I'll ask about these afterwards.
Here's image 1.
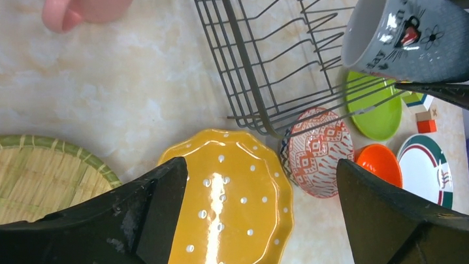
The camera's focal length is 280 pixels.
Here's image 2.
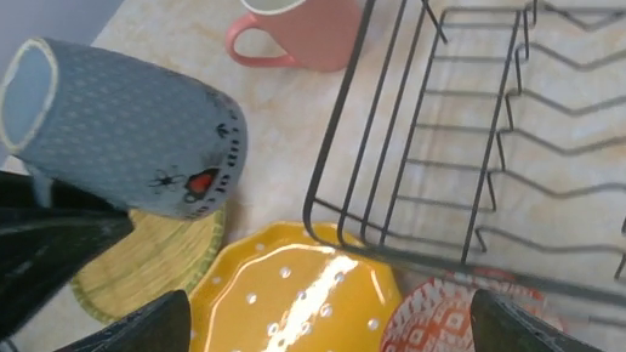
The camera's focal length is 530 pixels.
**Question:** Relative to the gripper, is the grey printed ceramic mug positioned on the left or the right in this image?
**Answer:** left

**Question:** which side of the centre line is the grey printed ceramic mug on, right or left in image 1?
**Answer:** right

